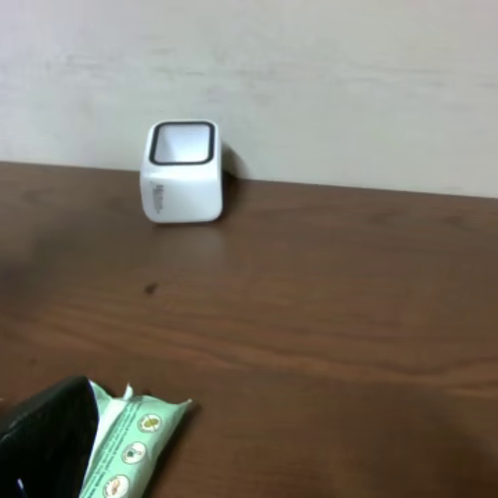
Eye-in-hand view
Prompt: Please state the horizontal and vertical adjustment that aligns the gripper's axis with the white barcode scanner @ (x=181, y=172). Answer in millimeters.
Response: left 146, then down 57

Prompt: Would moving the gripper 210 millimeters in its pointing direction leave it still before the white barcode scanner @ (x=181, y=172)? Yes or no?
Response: Yes

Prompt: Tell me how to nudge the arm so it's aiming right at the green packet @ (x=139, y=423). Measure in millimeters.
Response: left 100, then down 125

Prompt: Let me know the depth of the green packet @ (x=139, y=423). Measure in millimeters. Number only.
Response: 253

